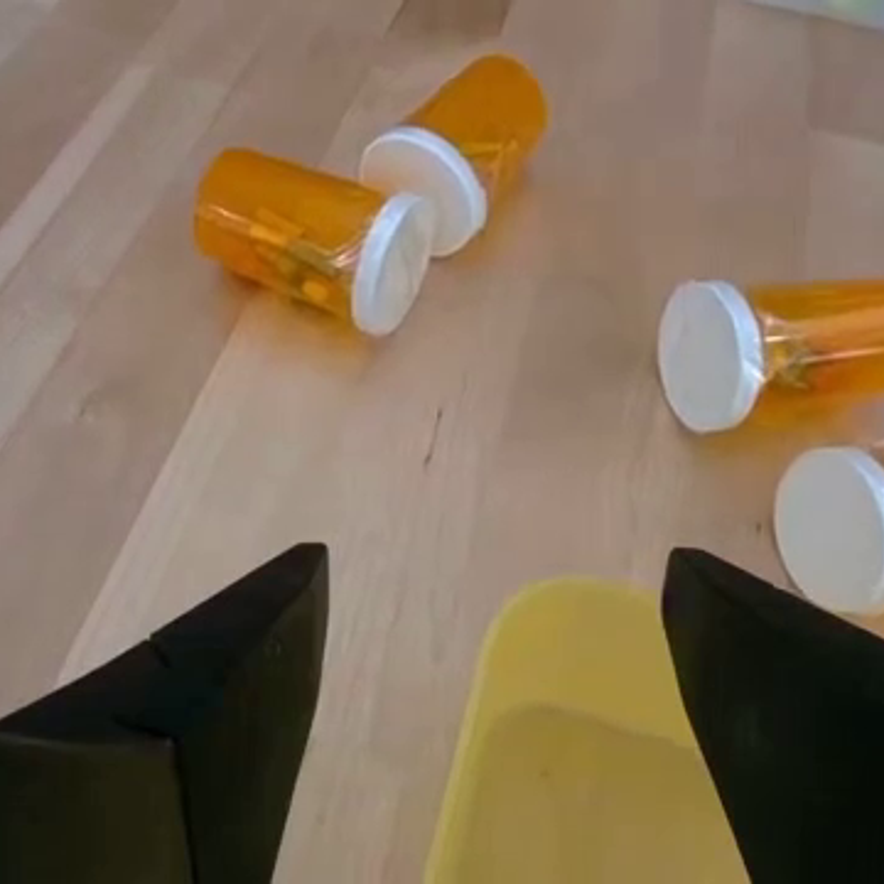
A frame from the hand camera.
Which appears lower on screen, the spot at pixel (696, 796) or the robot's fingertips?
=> In the photo, the spot at pixel (696, 796) appears lower than the robot's fingertips.
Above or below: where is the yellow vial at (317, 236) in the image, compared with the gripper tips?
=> In the image, the yellow vial at (317, 236) is above the gripper tips.
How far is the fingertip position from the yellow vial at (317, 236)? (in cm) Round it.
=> 17 centimetres.
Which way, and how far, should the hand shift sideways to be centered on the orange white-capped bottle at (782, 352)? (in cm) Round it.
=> Probably 9 centimetres to the right.
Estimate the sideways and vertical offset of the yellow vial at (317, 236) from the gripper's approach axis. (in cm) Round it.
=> The gripper should go 4 centimetres to the left and 3 centimetres up.
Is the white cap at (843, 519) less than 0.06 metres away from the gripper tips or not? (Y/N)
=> N.
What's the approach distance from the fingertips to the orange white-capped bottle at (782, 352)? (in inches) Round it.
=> 5 inches in the pointing direction.
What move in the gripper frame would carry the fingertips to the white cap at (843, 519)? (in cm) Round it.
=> Using the gripper's own axes, the move from the fingertips to the white cap at (843, 519) is 10 centimetres to the right, 3 centimetres down and 10 centimetres forward.
